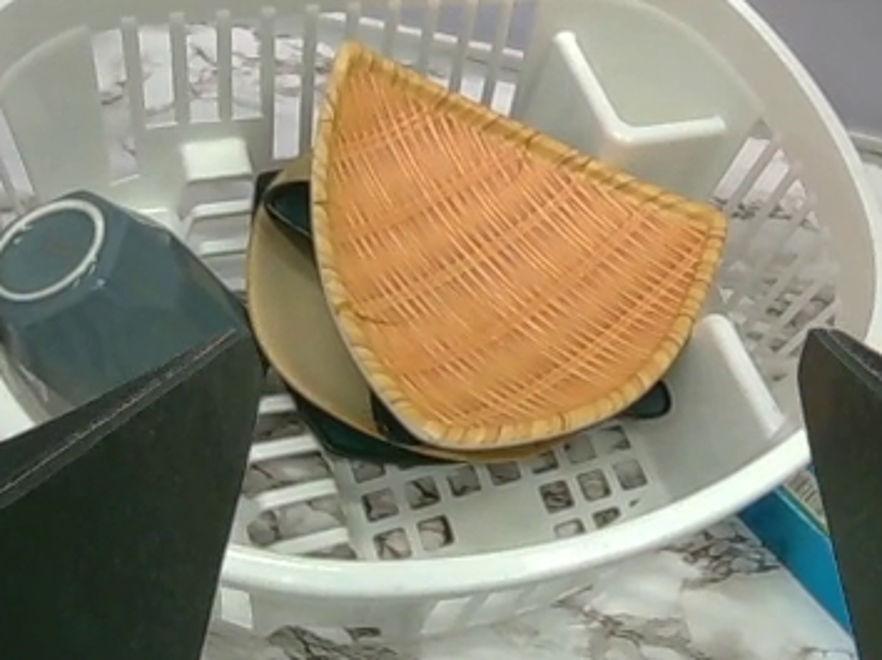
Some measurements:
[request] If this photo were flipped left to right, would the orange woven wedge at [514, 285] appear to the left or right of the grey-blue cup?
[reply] left
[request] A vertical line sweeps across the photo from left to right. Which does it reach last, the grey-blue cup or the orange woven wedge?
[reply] the orange woven wedge
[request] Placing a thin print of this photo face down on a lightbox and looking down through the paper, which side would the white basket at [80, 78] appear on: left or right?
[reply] right
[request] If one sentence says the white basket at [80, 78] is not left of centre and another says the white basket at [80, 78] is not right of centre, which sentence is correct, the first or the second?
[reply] the second
